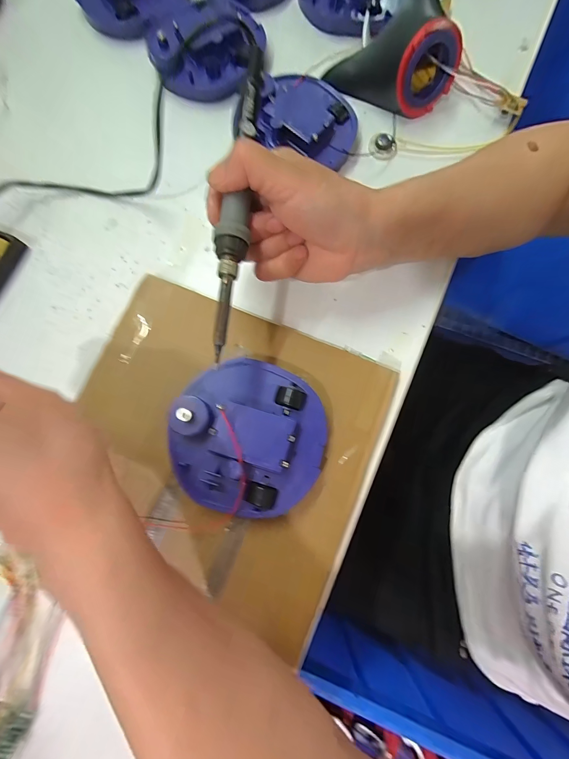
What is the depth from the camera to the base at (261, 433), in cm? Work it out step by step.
Opposite edges: (248, 357), (248, 519)
Actual size across the view: about 11.5 cm
Size in pixels = 519 - 357 = 162 px
Focal length: about 310 px
Distance = focal length * actual size / size in pixels = 310 * 11.5 / 162 = 22.0 cm
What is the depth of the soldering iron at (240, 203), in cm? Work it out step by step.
Opposite edges: (252, 44), (227, 326)
Actual size across the view: about 17.5 cm
Size in pixels = sqrt((252 - 227)^2 + (326 - 44)^2) = 283 px
Distance = focal length * actual size / size in pixels = 310 * 17.5 / 283 = 19.2 cm
